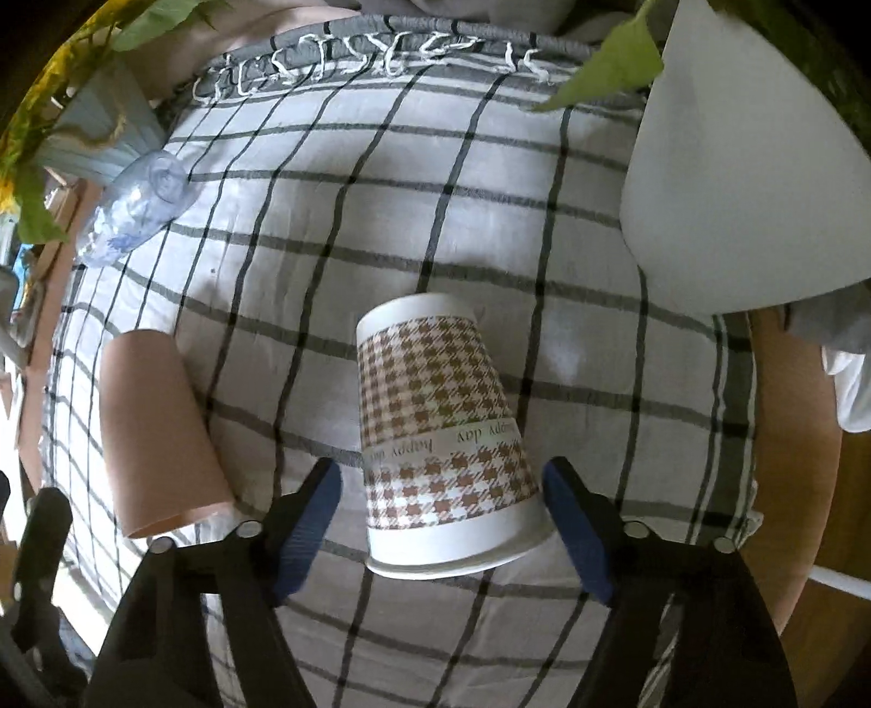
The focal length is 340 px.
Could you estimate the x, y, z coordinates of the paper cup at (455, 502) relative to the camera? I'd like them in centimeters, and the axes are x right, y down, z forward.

(0.4, 3.8, 9.3)

